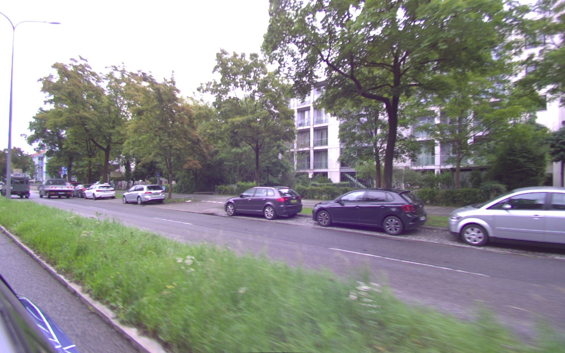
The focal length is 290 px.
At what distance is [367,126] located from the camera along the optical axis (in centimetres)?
1995

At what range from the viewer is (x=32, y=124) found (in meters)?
42.0

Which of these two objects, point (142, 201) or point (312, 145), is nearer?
point (142, 201)

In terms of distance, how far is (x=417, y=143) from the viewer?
18.5 m

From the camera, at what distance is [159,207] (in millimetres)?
20097

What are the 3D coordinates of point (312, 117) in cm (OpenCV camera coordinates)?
(485, -796, 4164)

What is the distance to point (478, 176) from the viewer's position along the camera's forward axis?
18868 millimetres

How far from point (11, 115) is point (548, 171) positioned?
2860 centimetres

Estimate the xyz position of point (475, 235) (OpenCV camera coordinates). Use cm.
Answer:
(521, 155, 776)

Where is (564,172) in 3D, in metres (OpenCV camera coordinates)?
(21.96, -0.19, 22.51)

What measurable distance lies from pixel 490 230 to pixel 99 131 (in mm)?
36934

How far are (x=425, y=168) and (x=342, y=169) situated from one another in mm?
9928

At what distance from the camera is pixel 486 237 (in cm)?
763

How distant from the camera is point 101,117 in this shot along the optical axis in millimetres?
34148

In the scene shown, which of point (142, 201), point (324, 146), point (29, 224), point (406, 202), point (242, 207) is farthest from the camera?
point (324, 146)

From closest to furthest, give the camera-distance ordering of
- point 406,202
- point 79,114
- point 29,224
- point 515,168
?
1. point 29,224
2. point 406,202
3. point 515,168
4. point 79,114

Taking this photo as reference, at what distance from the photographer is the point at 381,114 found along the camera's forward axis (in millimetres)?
23798

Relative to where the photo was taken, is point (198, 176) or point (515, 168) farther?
point (198, 176)

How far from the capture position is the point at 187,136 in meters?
23.8

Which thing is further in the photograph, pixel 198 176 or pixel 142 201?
pixel 198 176

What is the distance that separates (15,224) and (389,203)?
1125 centimetres

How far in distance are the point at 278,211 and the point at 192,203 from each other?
1194cm

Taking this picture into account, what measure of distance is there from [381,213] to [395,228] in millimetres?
600
